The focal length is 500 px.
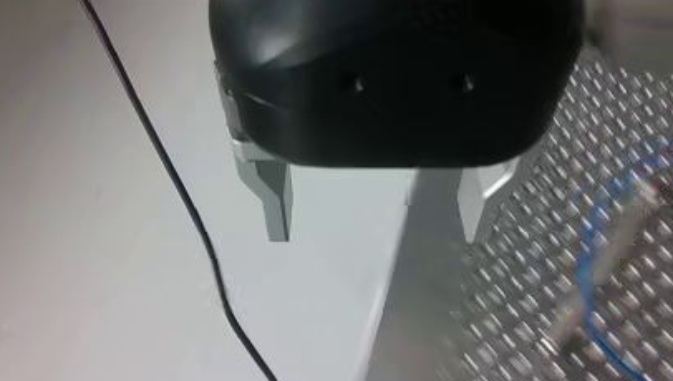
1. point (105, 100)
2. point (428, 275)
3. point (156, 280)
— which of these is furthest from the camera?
point (105, 100)

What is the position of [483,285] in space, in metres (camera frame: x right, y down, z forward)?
(0.099, 0.064, 0.337)

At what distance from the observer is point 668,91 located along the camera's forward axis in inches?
16.43

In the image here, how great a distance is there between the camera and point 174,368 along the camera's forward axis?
1.080ft

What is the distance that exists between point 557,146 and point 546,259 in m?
0.102

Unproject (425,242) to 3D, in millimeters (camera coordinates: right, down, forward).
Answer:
(64, 38, 361)

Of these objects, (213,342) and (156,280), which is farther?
(156,280)

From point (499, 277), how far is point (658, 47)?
0.276 m

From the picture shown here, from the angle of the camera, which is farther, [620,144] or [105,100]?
[105,100]

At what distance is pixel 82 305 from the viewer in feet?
1.195

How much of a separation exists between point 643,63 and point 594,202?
0.526 ft

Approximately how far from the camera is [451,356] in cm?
31.2

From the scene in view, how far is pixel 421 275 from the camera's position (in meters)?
0.346

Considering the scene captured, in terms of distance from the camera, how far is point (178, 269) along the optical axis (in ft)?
1.219

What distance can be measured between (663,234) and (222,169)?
1.089ft

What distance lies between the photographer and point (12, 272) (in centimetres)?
39.0

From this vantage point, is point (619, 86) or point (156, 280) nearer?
point (156, 280)

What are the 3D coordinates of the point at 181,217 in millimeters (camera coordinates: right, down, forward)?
(-122, 22, 398)

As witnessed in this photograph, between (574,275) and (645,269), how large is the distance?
0.152 ft

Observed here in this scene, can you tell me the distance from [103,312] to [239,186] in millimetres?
135

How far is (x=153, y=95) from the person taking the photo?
0.483 m

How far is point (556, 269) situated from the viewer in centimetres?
33.8

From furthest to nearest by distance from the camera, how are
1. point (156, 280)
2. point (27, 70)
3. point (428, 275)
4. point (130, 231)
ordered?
1. point (27, 70)
2. point (130, 231)
3. point (156, 280)
4. point (428, 275)
